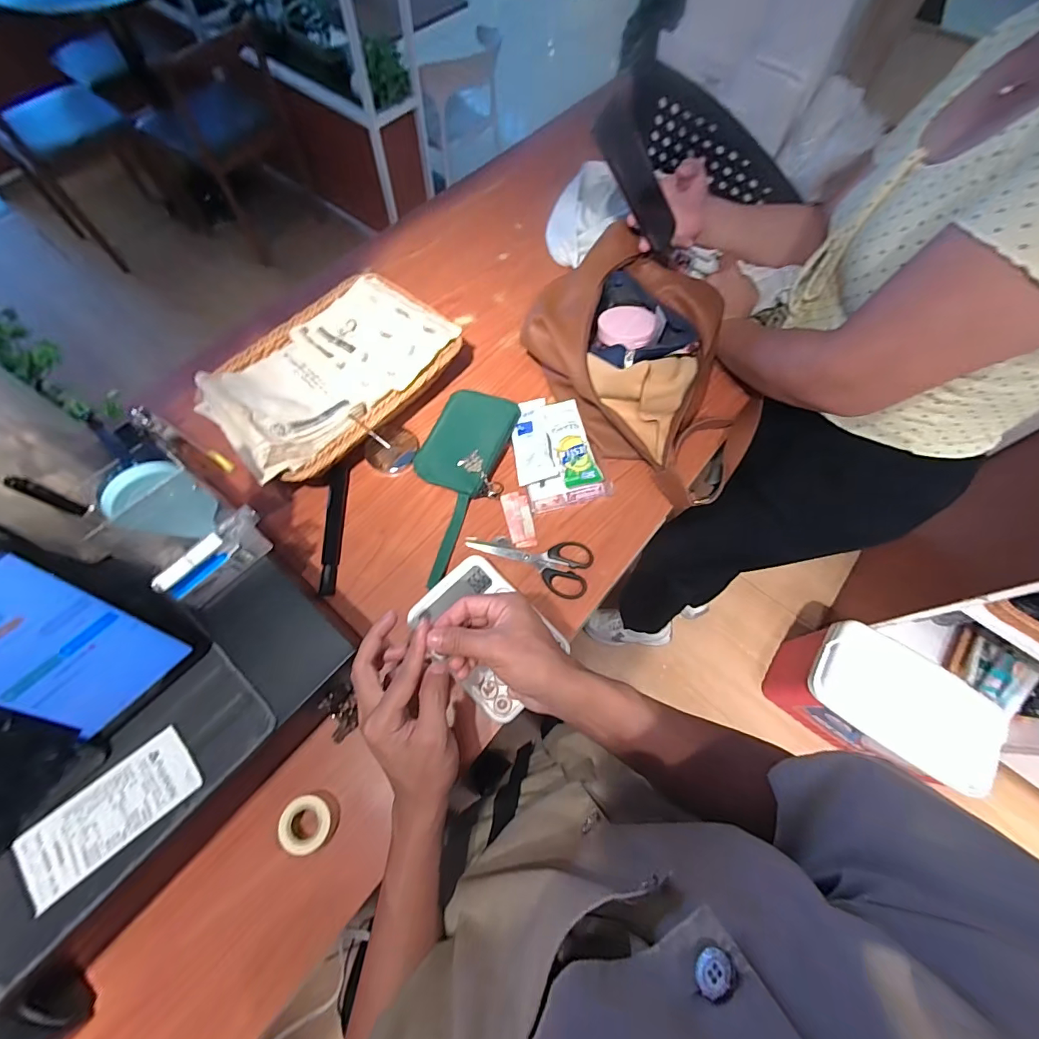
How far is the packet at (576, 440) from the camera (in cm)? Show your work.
Edges: (554, 403), (586, 486)
Physical size ≈ 11.3 cm
Apparent size = √((586 − 554)² + (486 − 403)²) = 89 px
Focal length ≈ 450 px
Distance = focal length × physical size / apparent size = 450 × 11.3 / 89 = 57.1 cm
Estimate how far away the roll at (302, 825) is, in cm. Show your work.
Edges: (305, 794), (305, 856)
Physical size ≈ 5.7 cm
Apparent size = 856 − 794 = 62 px
Distance = focal length × physical size / apparent size = 450 × 5.7 / 62 = 41.4 cm
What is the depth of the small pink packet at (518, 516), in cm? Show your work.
Edges: (511, 492), (527, 548)
Physical size ≈ 7.1 cm
Apparent size = √((527 − 511)² + (548 − 492)²) = 58 px
Distance = focal length × physical size / apparent size = 450 × 7.1 / 58 = 55.1 cm
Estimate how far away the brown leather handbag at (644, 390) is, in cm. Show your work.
Edges: (552, 281), (735, 469)
Physical size ≈ 33.7 cm
Apparent size = √((735 − 552)² + (469 − 281)²) = 262 px
Distance = focal length × physical size / apparent size = 450 × 33.7 / 262 = 57.9 cm
